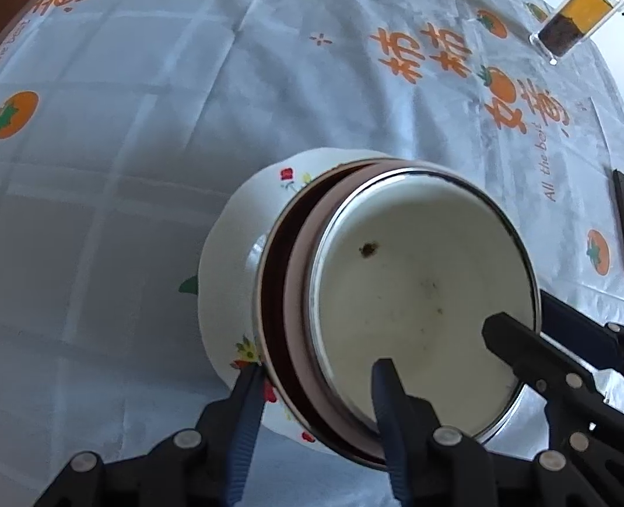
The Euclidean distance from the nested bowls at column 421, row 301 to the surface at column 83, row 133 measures 26.8 centimeters.
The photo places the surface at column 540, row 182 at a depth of 30.8 centimeters.
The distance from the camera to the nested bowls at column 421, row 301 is 17.0 centimeters.
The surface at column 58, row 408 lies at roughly 17.2 centimeters from the camera.
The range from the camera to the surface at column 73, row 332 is 18.9 centimeters.
